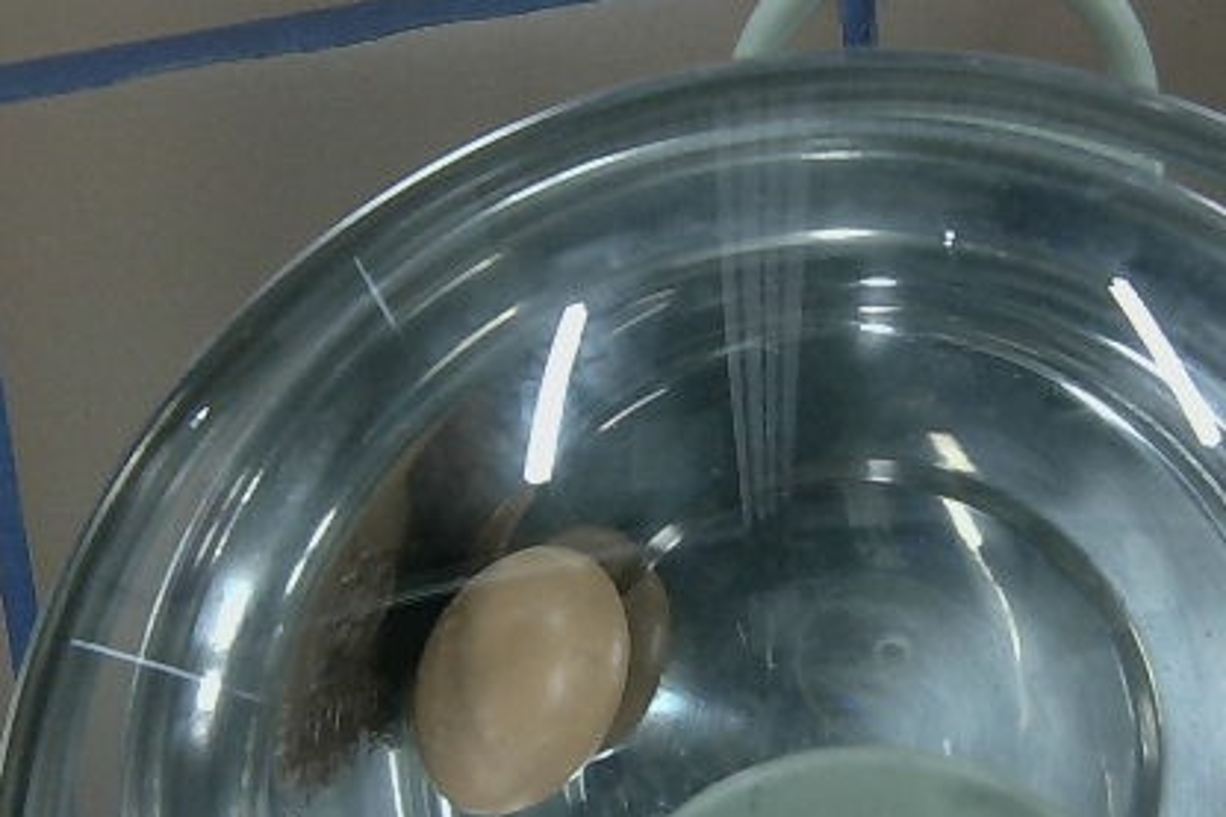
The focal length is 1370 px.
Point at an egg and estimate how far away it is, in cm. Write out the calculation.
Location: (523, 673)
Edges: (427, 772), (615, 584)
Size in pixels = √((615 − 427)² + (772 − 584)²) = 266 px
Physical size ≈ 5.4 cm
Depth = focal length × physical size ÷ size in pixels = 1370 × 5.4 ÷ 266 = 27.8 cm
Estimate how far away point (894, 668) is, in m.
0.304
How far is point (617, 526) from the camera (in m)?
0.285
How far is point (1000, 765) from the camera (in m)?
0.305
